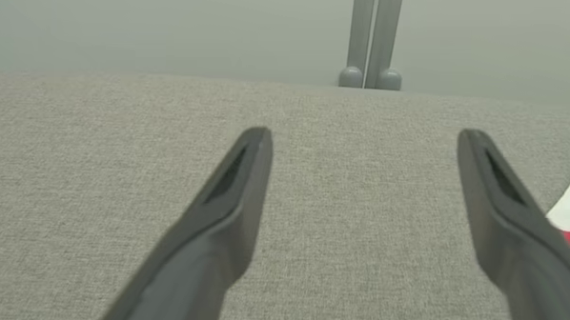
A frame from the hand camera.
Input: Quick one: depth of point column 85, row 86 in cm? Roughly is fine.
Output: 43
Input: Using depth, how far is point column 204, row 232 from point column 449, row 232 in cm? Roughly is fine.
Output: 24
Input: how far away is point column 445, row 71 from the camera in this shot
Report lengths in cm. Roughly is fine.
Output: 78
